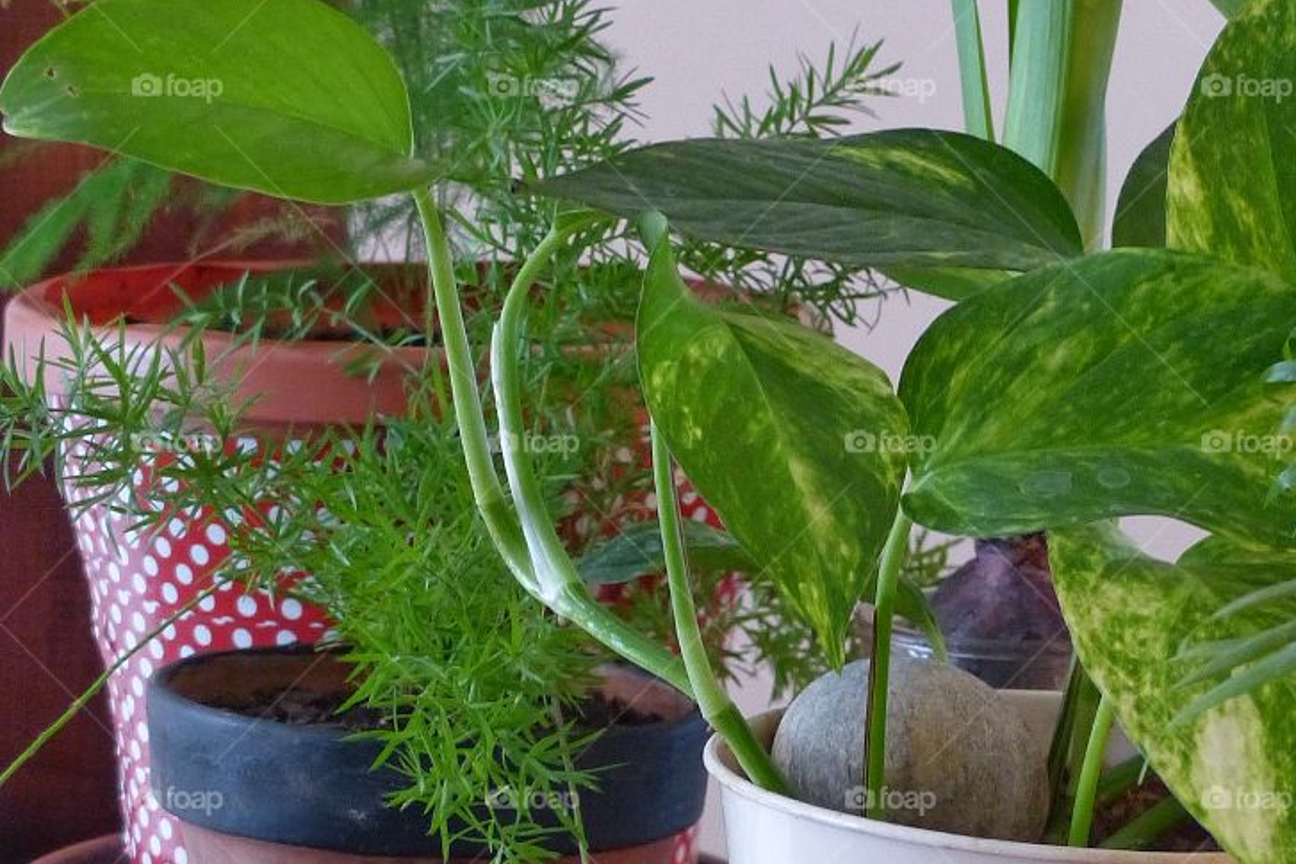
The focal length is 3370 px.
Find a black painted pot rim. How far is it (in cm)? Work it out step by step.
Location: (355, 790)
Endpoints: (148, 749), (706, 784)
Apparent span = sqrt((706 - 148)^2 + (784 - 749)^2) = 559 px
Physical span: about 11.7 cm
Depth = focal length * physical span / apparent span = 3370 * 11.7 / 559 = 70.5 cm
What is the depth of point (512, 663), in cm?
68.1
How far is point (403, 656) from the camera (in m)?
0.680
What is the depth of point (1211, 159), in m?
0.535
